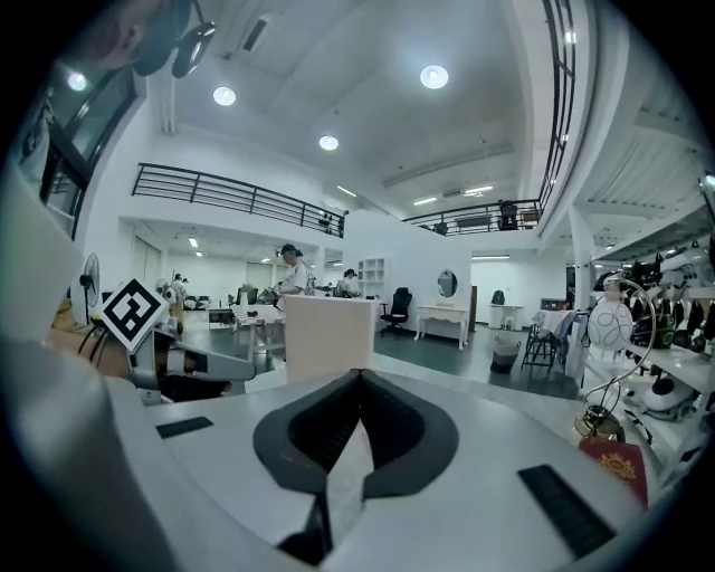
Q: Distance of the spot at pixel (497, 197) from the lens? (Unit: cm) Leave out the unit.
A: 565.5
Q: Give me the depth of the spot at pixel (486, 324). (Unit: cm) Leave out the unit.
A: 461.2
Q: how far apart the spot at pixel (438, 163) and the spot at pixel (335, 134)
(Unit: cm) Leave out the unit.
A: 386.2
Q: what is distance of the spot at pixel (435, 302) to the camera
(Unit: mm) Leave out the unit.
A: 3434
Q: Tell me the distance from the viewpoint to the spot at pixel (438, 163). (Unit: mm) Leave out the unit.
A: 5197
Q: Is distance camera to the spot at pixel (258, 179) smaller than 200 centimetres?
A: No
